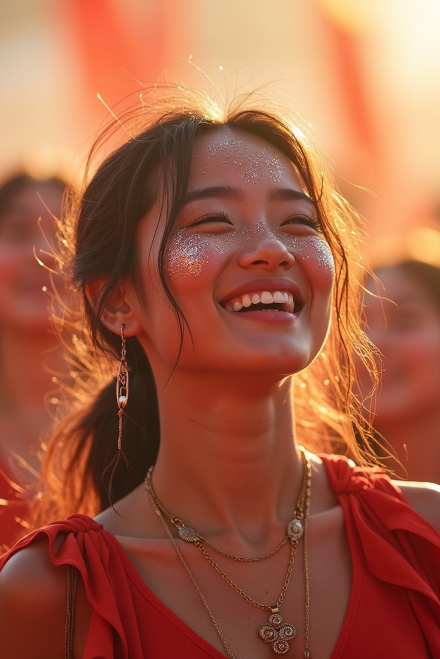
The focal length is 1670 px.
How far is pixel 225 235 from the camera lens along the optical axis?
4480mm

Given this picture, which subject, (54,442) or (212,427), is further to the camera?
(54,442)

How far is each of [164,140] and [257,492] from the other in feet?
3.42

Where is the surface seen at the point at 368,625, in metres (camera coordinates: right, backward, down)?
(0.37, -4.19, 0.74)

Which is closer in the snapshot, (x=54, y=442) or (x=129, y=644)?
(x=129, y=644)

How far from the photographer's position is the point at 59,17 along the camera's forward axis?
1650 cm

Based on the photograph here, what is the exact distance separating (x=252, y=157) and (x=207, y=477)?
92cm

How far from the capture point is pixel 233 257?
443 cm

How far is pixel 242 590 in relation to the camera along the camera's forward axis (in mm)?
4398

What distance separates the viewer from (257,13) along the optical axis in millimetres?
20219

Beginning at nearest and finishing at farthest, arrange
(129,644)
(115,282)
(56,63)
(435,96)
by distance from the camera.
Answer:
(129,644), (115,282), (56,63), (435,96)

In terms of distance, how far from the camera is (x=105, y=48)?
16.5 meters

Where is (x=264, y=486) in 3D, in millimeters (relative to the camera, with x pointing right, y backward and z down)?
(126, -4703, 441)

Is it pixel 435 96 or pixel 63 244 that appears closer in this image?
pixel 63 244

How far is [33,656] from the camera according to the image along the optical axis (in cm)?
402

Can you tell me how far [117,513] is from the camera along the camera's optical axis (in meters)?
4.79

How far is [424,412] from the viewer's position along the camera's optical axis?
28.8ft

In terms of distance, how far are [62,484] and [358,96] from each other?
504 inches

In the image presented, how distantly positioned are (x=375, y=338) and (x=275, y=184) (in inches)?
169

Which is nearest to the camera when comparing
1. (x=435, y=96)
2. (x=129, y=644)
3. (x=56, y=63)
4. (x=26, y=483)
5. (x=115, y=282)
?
(x=129, y=644)

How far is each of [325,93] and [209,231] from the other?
555 inches

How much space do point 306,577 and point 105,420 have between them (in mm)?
1388

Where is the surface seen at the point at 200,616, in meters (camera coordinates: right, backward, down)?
(-0.05, -4.26, 0.73)
